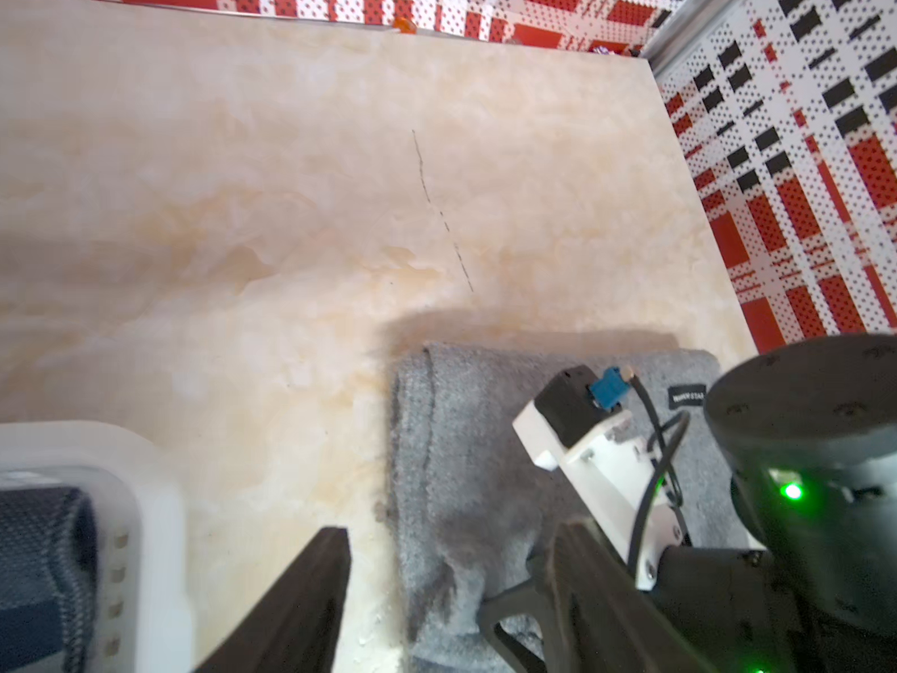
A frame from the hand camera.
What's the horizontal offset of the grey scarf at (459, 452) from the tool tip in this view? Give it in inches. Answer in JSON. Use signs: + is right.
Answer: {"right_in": 0.4}
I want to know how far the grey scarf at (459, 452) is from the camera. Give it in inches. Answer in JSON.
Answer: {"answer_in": 10.1}
